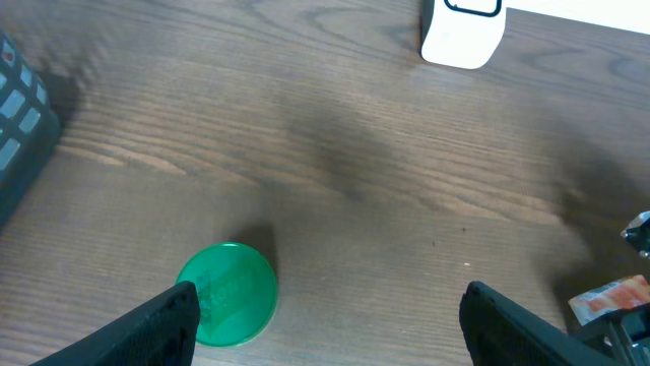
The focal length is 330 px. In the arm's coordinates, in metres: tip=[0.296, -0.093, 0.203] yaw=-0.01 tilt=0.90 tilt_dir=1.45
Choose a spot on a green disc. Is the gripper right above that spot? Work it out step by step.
Green disc: pixel (229, 270)
Spot straight below the gripper: (289, 324)
Gap right in the image ≈ -0.045 m
Gap up in the image ≈ 0.029 m
Image right, in the arm's axes = (cos(yaw), sin(yaw)) = (cos(-0.01), sin(-0.01)) = (1.000, -0.010)
Image up, in the arm's axes = (-sin(yaw), cos(yaw)) = (0.010, 1.000)
Move = gap right × image right + gap up × image up = -0.045 × (1.000, -0.010) + 0.029 × (0.010, 1.000) = (-0.045, 0.029) m
Goal = tip + move = (0.296, -0.093) + (-0.045, 0.029) = (0.251, -0.064) m
Distance to move = √((-0.045)² + 0.029²) = 0.054 m
Lined up (within 0.02 m)? 0.054 ≥ 0.02, so no
